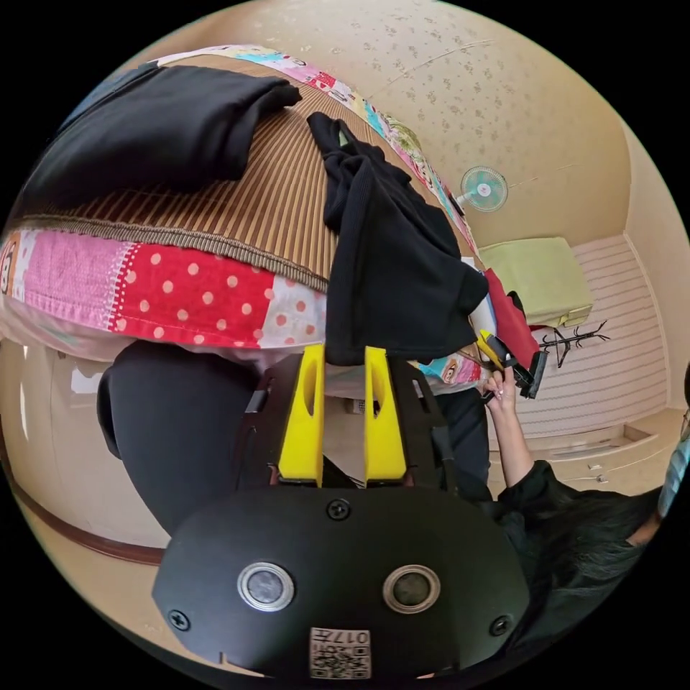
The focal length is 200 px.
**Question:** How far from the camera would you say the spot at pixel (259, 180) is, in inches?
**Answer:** 7.3

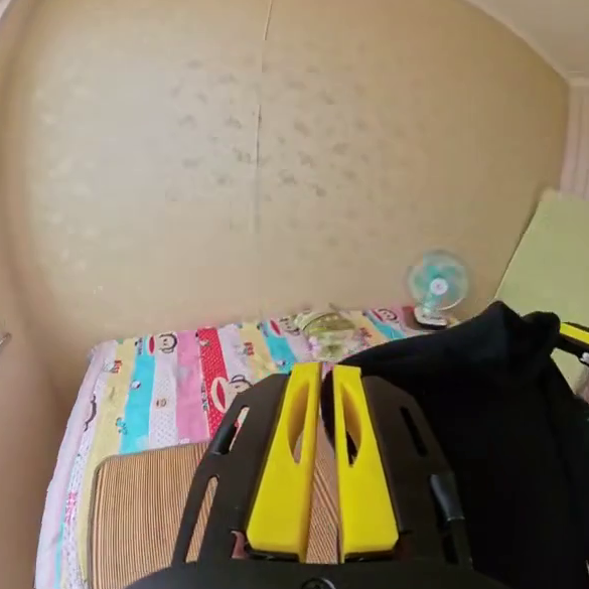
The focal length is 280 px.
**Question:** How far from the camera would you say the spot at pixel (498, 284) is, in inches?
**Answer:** 101.3

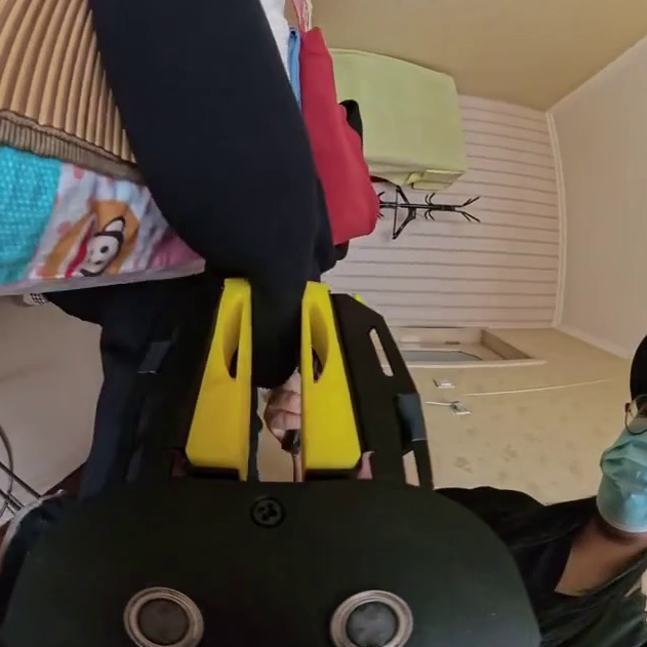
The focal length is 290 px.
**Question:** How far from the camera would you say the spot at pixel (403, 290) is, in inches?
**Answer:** 128.5

